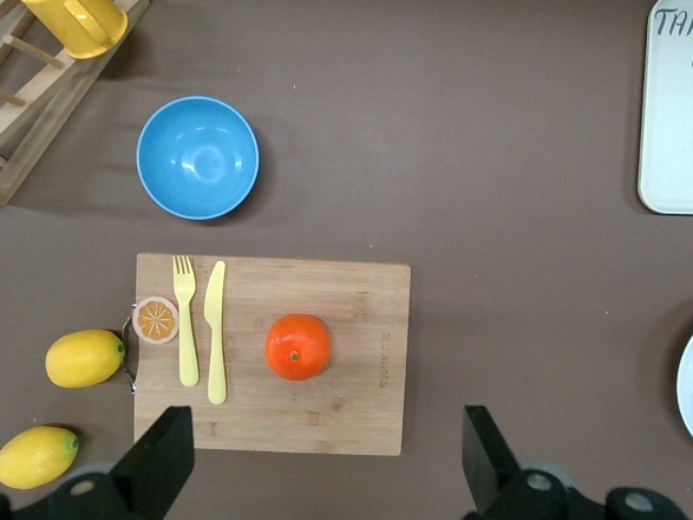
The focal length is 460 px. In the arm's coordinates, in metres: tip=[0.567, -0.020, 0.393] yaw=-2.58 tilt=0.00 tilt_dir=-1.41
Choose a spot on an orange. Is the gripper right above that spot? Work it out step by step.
Orange: at (298, 345)
Where the gripper would land: (349, 267)
Error right in the picture ≈ -0.056 m
Error up in the picture ≈ -0.077 m
Picture right, in the arm's axes = (cos(yaw), sin(yaw)) = (cos(-2.58), sin(-2.58)) = (-0.846, -0.533)
Picture up, in the arm's axes = (-sin(yaw), cos(yaw)) = (0.533, -0.846)
Move = error right · picture right + error up · picture up = -0.056 · (-0.846, -0.533) + (-0.077) · (0.533, -0.846) = (0.006, 0.095) m
Goal = tip + move = (0.567, -0.020) + (0.006, 0.095) = (0.573, 0.075) m
Length of the move = √(0.006² + 0.095²) = 0.095 m
Lined up (within 0.02 m)? 0.095 ≥ 0.02, so no
